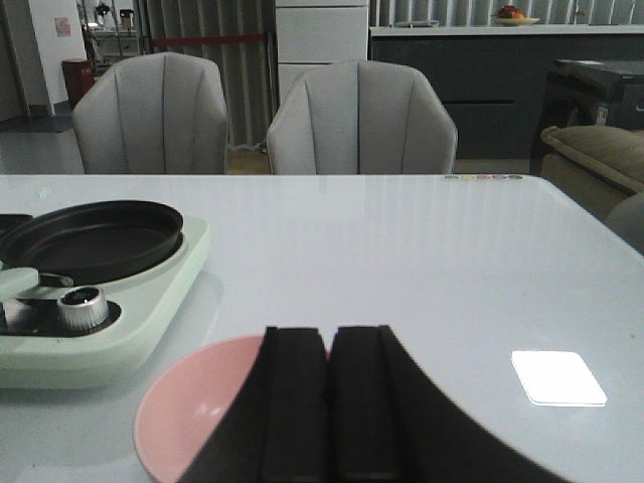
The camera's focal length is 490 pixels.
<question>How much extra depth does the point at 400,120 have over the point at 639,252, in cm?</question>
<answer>65.8</answer>
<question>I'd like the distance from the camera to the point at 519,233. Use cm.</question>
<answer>67.3</answer>
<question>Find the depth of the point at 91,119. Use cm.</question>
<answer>155.5</answer>
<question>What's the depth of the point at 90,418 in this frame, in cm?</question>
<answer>37.1</answer>
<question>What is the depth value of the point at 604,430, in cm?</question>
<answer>35.5</answer>
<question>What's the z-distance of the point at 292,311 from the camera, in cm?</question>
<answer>50.2</answer>
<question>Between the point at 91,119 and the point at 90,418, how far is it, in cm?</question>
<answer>138.9</answer>
